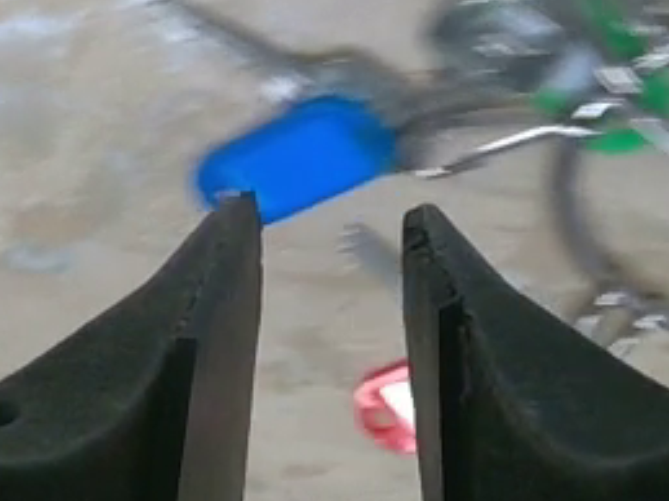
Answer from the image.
Which of pixel x=621, y=463 and pixel x=649, y=176 is at the greater distance from the camera?
Answer: pixel x=649, y=176
What is the distance between the camera and pixel x=489, y=9, in centimetres?
Answer: 18.1 cm
Tell me: pixel x=608, y=437 or pixel x=329, y=393, which is nearer the camera?
Answer: pixel x=608, y=437
Find the real distance, not the image one, between pixel x=489, y=9 and pixel x=329, y=393. In centimetres, please.
Answer: 12.1 cm
In three-dimensional space, how far apart are pixel x=608, y=437 and pixel x=546, y=207, in centimetres?
Answer: 14.3 cm
